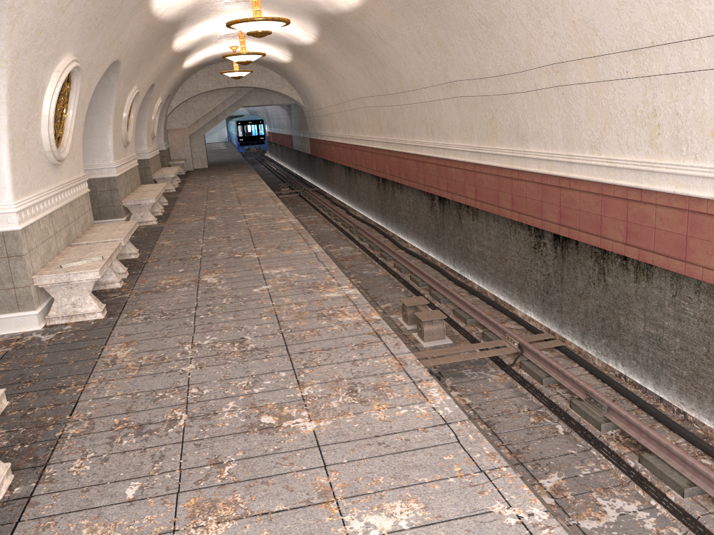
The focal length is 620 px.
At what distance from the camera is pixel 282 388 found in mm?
4264

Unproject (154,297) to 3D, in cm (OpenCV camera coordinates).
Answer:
(-222, 32, 678)

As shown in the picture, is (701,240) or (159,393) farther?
(701,240)

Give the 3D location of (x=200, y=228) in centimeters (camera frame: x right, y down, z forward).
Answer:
(-280, -70, 1106)

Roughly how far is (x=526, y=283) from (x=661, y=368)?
2.64 m

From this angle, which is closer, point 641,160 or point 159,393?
point 159,393

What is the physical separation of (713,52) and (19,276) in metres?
6.11

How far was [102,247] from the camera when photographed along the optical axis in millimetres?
7089

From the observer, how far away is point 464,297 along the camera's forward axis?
944 cm

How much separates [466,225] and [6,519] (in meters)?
8.13

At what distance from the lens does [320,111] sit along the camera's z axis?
69.9 feet

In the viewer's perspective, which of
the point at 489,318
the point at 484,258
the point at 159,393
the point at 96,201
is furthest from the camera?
the point at 96,201

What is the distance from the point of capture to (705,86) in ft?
15.3

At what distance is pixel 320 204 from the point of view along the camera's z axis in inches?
780

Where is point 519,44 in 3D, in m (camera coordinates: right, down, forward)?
(1.82, -2.50, 6.92)

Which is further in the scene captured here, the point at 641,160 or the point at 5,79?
the point at 641,160

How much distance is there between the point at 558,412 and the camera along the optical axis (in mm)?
5907

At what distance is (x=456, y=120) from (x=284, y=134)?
25.5 metres

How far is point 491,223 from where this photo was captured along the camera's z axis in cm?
914

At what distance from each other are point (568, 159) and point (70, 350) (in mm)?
5291

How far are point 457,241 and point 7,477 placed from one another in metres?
8.29

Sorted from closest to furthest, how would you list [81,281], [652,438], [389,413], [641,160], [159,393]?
[389,413] → [159,393] → [652,438] → [641,160] → [81,281]

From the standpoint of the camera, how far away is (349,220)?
15781 millimetres
